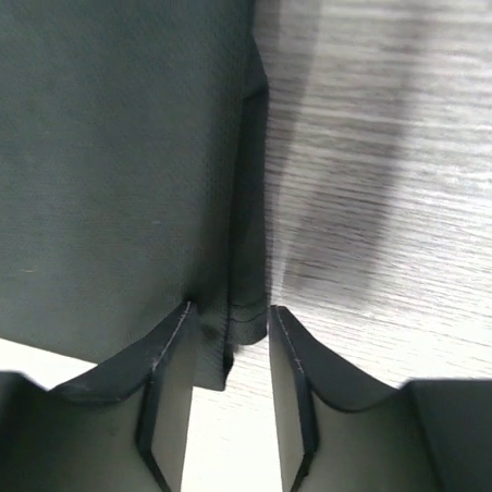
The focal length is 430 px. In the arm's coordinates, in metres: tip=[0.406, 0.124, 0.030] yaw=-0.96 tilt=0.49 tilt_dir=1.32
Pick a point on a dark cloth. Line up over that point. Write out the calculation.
Dark cloth: pixel (76, 140)
Where the gripper would land: (238, 300)
Error right in the picture ≈ -0.055 m
Error up in the picture ≈ 0.053 m
Picture right, in the arm's axes = (cos(yaw), sin(yaw)) = (cos(-0.96), sin(-0.96)) = (0.574, -0.819)
Picture up, in the arm's axes = (-sin(yaw), cos(yaw)) = (0.819, 0.574)
Move = error right · picture right + error up · picture up = -0.055 · (0.574, -0.819) + 0.053 · (0.819, 0.574) = (0.012, 0.075) m
New position = tip + move = (0.406, 0.124) + (0.012, 0.075) = (0.418, 0.199) m
Length of the move = √(0.012² + 0.075²) = 0.076 m
Lined up to begin with (within 0.02 m)? 0.076 ≥ 0.02, so no
